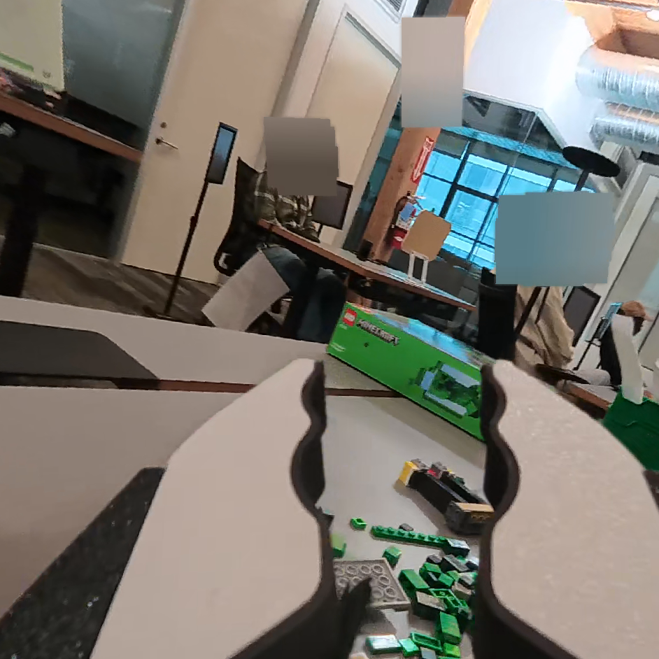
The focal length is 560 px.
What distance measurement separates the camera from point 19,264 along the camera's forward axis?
1.960 metres

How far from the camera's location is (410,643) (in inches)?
9.70

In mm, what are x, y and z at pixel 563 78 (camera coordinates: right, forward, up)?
(2057, 4965, 2118)

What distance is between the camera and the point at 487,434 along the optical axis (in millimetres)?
109

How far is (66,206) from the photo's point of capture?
13.462 ft

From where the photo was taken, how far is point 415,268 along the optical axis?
10.924ft

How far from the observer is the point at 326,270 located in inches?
125.12

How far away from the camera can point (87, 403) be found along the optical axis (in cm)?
38.9

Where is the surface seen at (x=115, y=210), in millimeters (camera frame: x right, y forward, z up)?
(-1407, 4243, 754)

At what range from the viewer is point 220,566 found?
2.94 inches

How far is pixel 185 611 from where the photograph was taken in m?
0.069
